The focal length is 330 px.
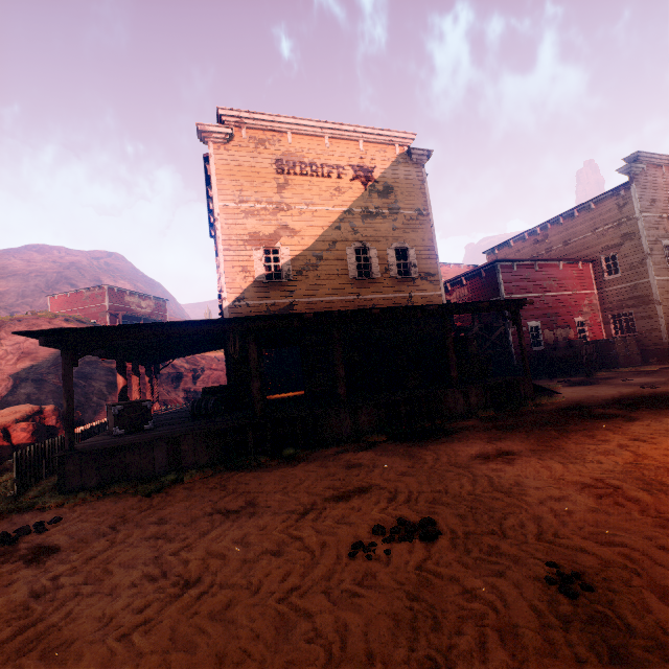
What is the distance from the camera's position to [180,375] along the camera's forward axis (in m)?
26.3

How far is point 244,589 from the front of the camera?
11.4 feet

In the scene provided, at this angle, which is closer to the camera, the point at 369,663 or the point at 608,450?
the point at 369,663

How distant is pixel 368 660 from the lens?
2.47m

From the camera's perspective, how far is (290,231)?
13.9m

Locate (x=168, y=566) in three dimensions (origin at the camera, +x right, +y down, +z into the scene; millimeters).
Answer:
(-2028, 2834, 4094)

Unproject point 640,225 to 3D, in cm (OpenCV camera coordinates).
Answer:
(1847, -660, 2020)

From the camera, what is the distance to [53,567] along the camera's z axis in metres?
4.37

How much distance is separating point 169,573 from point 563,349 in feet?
67.9

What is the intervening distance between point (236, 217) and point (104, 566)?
38.9 ft

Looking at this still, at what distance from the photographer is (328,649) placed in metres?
2.59

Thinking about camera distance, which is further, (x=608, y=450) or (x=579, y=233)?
(x=579, y=233)

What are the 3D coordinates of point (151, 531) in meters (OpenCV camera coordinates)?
(-2.80, 3.01, 5.11)

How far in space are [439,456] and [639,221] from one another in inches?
902

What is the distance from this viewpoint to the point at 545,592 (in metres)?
2.92

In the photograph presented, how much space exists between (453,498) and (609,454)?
3373 mm

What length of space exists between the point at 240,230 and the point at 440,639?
43.7 feet

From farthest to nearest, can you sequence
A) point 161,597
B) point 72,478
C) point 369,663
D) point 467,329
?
point 467,329 → point 72,478 → point 161,597 → point 369,663

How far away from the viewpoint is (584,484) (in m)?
4.91

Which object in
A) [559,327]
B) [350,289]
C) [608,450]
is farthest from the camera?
[559,327]

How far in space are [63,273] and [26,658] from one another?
85942 millimetres

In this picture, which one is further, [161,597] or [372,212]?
[372,212]

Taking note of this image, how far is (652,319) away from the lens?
20.0 meters
